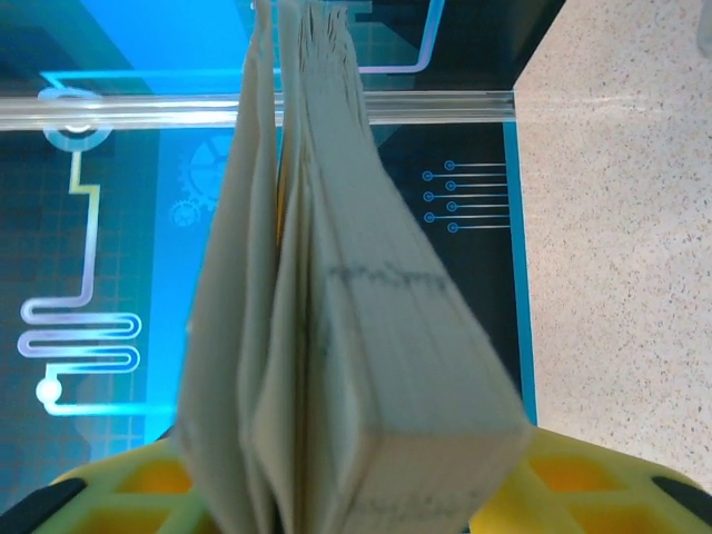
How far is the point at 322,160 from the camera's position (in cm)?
6.9

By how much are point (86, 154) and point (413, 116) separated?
560 mm

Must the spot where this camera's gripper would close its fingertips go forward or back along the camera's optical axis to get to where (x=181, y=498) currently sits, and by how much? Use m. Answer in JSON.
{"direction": "back", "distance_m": 0.033}

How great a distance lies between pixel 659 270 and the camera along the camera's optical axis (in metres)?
0.356

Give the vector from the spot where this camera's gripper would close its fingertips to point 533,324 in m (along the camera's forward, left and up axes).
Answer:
(0.527, -0.250, -0.041)

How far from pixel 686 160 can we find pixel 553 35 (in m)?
0.305

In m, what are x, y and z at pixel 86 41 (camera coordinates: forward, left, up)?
(0.606, 0.382, 0.323)

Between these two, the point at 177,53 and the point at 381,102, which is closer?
the point at 177,53

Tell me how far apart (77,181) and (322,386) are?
32.92 inches

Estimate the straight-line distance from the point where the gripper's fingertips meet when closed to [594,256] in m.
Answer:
0.443

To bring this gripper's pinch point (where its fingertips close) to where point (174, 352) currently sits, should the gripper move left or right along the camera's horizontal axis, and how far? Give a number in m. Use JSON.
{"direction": "left", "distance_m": 0.295}

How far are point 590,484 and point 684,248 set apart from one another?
0.338m

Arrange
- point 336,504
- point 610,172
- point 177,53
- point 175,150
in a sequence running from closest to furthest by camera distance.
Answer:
point 336,504 < point 610,172 < point 177,53 < point 175,150

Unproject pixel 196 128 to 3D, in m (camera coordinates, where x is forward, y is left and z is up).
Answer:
(0.744, 0.277, 0.245)

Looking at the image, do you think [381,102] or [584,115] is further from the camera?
[381,102]

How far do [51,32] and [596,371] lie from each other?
0.810m

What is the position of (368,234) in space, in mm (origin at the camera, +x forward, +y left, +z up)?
(62, -2, 5)

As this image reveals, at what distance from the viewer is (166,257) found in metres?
0.715

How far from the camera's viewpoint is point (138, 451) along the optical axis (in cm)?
7.3

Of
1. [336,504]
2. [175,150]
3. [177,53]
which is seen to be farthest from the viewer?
[175,150]

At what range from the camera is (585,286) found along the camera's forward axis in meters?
0.475

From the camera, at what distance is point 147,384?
0.687 meters

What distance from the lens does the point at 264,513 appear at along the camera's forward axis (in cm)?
5.4

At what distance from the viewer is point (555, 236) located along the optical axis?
0.545m

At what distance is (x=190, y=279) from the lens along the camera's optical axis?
71.0 centimetres

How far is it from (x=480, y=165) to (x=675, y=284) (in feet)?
1.501
